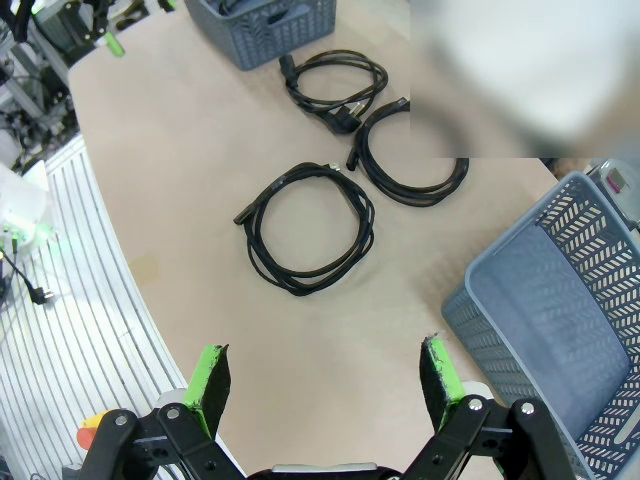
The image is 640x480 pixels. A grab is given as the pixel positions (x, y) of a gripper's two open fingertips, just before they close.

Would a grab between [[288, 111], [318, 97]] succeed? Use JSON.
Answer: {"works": true}

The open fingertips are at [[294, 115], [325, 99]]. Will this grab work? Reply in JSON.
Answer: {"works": true}

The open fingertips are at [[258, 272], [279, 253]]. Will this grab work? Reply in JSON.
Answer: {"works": true}

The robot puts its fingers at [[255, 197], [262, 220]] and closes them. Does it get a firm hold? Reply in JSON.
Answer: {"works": false, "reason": "off_balance"}

